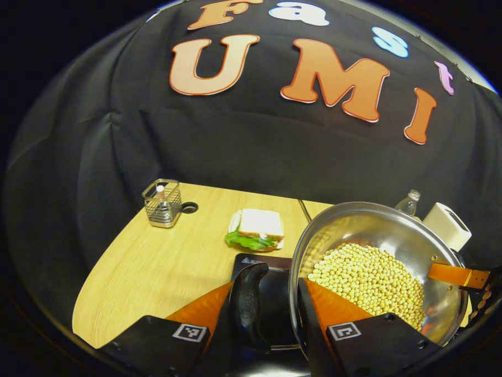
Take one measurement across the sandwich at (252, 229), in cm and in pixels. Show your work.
Actual size ~ 12.9 cm
Opposite edges: (228, 226), (283, 233)
Size in pixels = sqrt((283 - 228)**2 + (233 - 226)**2) = 55 px
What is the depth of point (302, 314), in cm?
8.4
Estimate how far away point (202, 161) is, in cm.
59.1
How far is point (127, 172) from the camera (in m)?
0.56
